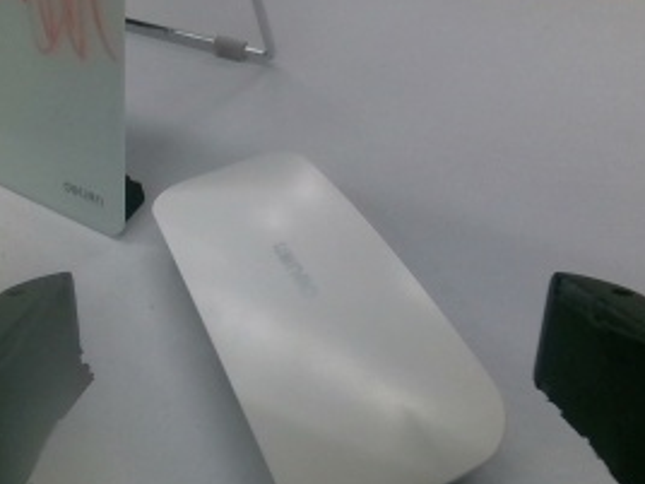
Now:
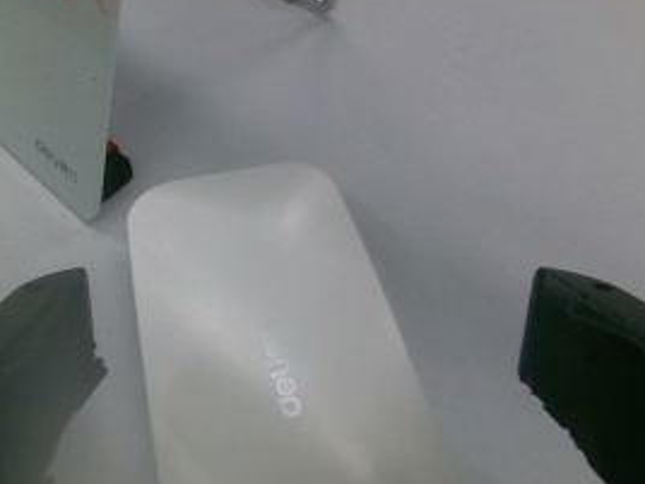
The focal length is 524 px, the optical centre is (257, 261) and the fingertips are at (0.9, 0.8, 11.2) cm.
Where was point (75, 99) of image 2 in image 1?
[96, 135]
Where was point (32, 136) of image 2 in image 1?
[60, 180]
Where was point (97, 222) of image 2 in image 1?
[123, 236]
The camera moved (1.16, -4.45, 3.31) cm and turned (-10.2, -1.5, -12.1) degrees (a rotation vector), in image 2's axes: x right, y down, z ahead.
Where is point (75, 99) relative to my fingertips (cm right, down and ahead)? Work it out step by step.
In image 1: (96, 135)
Lens distortion: small
Without the rotation = (96, 135) rotated by (10.2, 1.5, 12.1) degrees = (142, 0)
Parallax in y = 0 - 99 = -99 px
Pixels from centre = 0 - 261 = -261 px
Depth = (focal length * move down - pixels from centre * move ahead) / parallax = (524 * (-4.45) - (-261) * 3.31) / (-99) = (-2331.8 - (-863.91)) / (-99) = -1467.89 / (-99) = 14.8 cm
Right of the camera = (x - centre x) * depth / focal length = (75 - 257) * 14.8 / 524 = -5.1 cm
Down from the camera = (y - centre y) * depth / focal length = (99 - 261) * 14.8 / 524 = -4.6 cm
Offset = (right, down, depth) - fingertips = (-5.1, -4.6, 14.8) - (0.9, 0.8, 11.2) = (-6.0, -5.4, 3.6) cm
Would closing now pinch that exact spot? no
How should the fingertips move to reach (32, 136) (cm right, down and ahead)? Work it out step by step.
In image 1: (60, 180)
Lens distortion: small
Without the rotation = (60, 180) rotated by (10.2, 1.5, 12.1) degrees = (98, 42)
Parallax in y = 42 - 136 = -94 px
Pixels from centre = 42 - 261 = -219 px
Depth = (focal length * move down - pixels from centre * move ahead) / parallax = (524 * (-4.45) - (-219) * 3.31) / (-94) = (-2331.8 - (-724.89)) / (-94) = -1606.91 / (-94) = 17.1 cm
Right of the camera = (x - centre x) * depth / focal length = (32 - 257) * 17.1 / 524 = -7.3 cm
Down from the camera = (y - centre y) * depth / focal length = (136 - 261) * 17.1 / 524 = -4.1 cm
Offset = (right, down, depth) - fingertips = (-7.3, -4.1, 17.1) - (0.9, 0.8, 11.2) = (-8.2, -4.9, 5.9) cm
Would closing now pinch that exact spot? no
